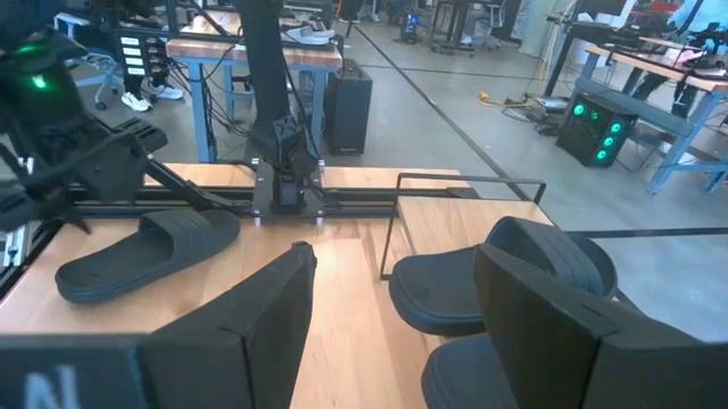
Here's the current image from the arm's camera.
Point x=455, y=23 or point x=331, y=391: which one is nearer the camera? Answer in a sentence.
Pretty sure it's point x=331, y=391.
Point x=429, y=233 is how far from the camera? (in metres) Answer in a sentence.
It's 0.43 m away.
Depth ordering question: point x=151, y=208 in front of point x=477, y=165 relative to the camera?
yes
How far into the scene is point x=586, y=22, counting from the camera? (in metres) Tell me briefly.
3.44 m from the camera.
Distance of point x=592, y=140 from the lens? (in metres) Tell me briefly.
Estimated at 3.05 m.
